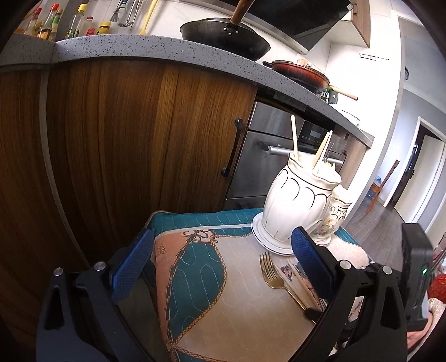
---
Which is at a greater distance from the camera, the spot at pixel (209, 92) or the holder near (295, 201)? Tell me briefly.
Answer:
It would be the spot at pixel (209, 92).
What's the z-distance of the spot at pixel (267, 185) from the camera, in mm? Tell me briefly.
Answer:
557 millimetres, roughly.
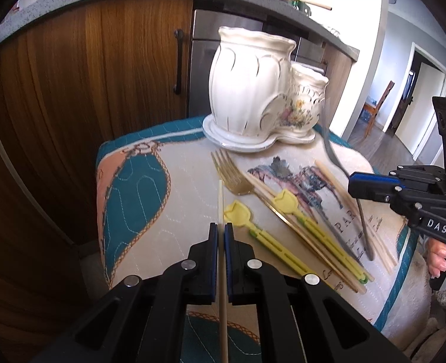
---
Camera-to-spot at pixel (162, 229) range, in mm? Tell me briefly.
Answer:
I'd say 147 millimetres.
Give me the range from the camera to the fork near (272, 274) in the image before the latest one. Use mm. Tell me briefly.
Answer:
I'd estimate 218 millimetres.
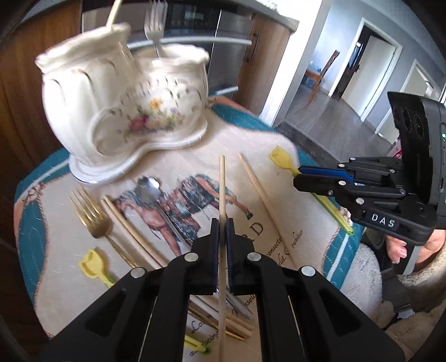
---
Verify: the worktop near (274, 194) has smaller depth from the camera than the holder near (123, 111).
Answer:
no
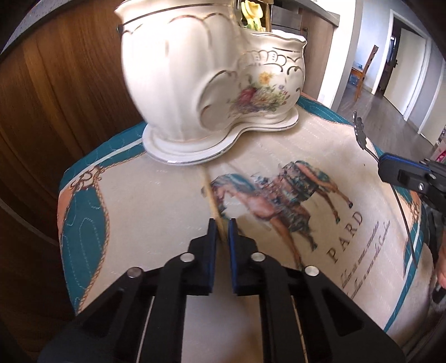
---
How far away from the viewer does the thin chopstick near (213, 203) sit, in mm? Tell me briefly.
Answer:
It's roughly 140 millimetres from the lens.
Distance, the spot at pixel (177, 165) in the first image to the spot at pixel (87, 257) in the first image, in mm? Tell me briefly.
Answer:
roughly 446 millimetres
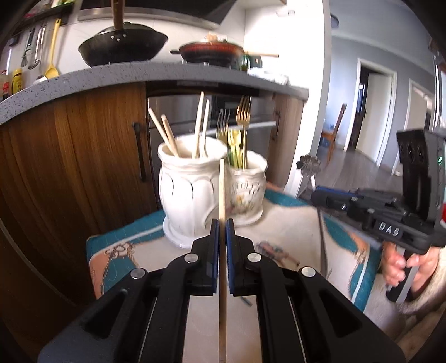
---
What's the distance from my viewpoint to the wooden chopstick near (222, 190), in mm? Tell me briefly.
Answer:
The wooden chopstick near (222, 190) sits about 148 millimetres away.
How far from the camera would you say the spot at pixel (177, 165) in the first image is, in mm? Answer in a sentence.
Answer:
The camera is 382 millimetres from the spot at pixel (177, 165) in the first image.
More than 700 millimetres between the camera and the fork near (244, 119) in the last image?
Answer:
no
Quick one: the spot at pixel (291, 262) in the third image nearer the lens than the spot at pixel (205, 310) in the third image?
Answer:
no
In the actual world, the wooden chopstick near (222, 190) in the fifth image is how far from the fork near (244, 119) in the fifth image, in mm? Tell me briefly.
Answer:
Best guess: 199 millimetres.
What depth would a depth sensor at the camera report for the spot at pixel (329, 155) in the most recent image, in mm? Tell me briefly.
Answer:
About 2092 millimetres.
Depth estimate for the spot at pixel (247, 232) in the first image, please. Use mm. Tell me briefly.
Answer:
287 millimetres.
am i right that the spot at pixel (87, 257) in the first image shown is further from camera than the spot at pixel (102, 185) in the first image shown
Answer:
yes
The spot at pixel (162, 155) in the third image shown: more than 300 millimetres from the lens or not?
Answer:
no
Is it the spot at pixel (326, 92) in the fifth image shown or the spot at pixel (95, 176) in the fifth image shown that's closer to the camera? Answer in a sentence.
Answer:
The spot at pixel (95, 176) in the fifth image shown is in front.
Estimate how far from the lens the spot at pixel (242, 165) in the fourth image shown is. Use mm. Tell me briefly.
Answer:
Around 164 millimetres.
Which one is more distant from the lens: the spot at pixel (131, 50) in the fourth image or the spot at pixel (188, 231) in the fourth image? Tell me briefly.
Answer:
The spot at pixel (188, 231) in the fourth image.
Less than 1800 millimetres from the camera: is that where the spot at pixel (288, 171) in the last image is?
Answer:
yes
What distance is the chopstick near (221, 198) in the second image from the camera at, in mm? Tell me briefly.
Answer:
I'd say 170 millimetres.
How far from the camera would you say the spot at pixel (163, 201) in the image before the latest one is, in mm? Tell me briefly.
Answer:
Maybe 141 millimetres.
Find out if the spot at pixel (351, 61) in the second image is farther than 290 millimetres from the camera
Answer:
yes
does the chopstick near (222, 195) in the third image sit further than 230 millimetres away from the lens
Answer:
no
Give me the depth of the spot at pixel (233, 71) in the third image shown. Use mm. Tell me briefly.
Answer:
I'd estimate 594 millimetres.
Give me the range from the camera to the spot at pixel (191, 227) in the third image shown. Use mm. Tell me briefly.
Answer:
Around 158 millimetres.
